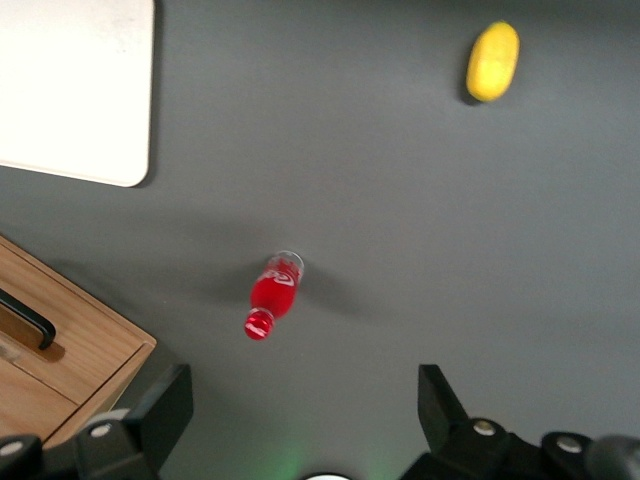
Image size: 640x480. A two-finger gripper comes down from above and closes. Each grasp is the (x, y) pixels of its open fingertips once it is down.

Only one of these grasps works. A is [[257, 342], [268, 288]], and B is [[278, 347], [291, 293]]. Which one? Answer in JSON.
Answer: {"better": "A", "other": "slips"}

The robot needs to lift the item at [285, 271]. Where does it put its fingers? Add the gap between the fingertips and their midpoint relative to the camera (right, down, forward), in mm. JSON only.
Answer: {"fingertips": [[247, 298], [283, 324]], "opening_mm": 49, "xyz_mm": [-64, 78, 422]}

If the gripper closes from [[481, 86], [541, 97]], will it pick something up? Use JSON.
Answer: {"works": false, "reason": "finger_hits_object"}

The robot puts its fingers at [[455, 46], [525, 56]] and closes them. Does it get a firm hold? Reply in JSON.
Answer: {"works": true}

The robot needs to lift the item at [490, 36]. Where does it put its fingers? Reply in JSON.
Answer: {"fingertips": [[472, 30], [509, 92]]}

